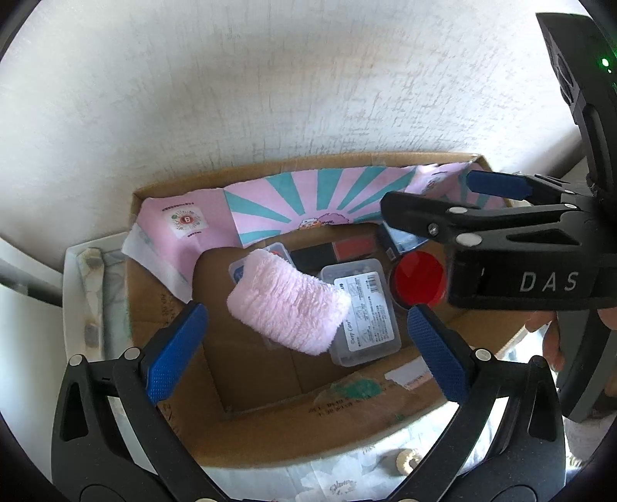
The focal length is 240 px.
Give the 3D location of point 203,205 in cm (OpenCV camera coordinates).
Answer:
(-7.4, -3.0, 15.6)

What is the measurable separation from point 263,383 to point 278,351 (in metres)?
0.033

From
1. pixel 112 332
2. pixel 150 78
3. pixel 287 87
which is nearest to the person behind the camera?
pixel 150 78

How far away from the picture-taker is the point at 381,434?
0.307 feet

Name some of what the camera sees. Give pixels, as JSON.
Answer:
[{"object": "cardboard box", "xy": [309, 436]}, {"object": "clear plastic case", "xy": [361, 313]}]

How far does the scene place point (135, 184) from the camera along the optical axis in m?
0.133

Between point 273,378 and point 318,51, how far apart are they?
9.38 inches

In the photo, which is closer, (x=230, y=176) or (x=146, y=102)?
(x=146, y=102)

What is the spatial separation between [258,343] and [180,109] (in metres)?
0.186

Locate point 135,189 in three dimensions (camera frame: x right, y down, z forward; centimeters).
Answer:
(-12.4, -4.2, 13.6)

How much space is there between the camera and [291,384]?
0.604 ft

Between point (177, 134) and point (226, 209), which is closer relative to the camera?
point (177, 134)

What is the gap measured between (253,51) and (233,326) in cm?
20.1

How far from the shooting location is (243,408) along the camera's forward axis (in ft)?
0.554

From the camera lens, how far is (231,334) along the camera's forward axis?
0.190m

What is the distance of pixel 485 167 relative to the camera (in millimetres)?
191

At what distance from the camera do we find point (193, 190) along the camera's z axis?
146 mm

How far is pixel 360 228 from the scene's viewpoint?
0.241m
